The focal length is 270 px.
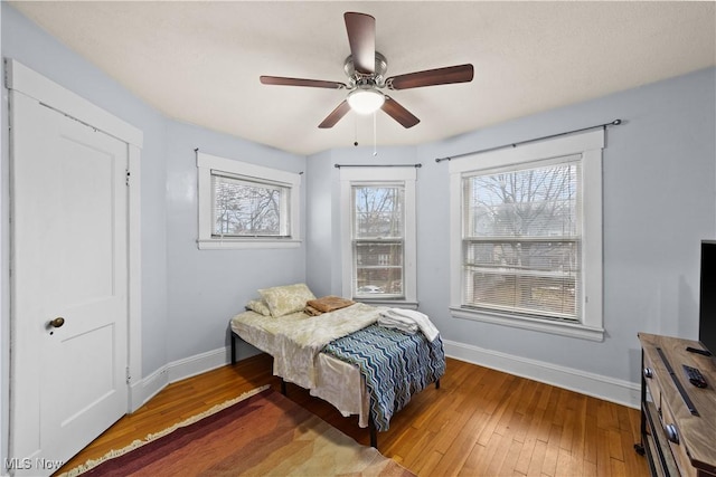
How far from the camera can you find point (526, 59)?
1.83 m

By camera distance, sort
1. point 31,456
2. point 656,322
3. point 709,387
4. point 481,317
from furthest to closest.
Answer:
point 481,317 > point 656,322 > point 31,456 > point 709,387

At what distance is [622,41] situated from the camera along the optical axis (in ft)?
5.46

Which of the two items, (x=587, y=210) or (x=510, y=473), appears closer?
(x=510, y=473)

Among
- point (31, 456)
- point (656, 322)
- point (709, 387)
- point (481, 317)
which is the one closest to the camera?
point (709, 387)

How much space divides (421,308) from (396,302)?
1.04 feet

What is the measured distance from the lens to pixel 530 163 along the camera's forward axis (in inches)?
107

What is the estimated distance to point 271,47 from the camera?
170cm

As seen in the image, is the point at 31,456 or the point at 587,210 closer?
the point at 31,456

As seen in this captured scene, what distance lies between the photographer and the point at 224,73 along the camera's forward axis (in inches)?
77.6

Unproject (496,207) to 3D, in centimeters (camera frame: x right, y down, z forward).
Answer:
(148, -34, 293)

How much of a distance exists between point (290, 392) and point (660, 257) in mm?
3229

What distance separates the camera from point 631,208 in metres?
2.24

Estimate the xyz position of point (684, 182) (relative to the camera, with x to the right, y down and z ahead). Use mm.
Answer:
(2428, -417, 2035)

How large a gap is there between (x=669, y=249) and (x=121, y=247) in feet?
13.8

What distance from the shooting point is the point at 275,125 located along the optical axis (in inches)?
112

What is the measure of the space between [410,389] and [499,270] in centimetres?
162

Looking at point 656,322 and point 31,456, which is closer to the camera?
point 31,456

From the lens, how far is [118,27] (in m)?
1.55

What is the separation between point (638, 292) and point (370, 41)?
275 centimetres

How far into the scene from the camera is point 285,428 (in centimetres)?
198

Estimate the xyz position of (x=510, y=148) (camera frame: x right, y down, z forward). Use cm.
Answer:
(156, -92, 279)

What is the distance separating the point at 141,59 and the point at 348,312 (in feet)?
8.47
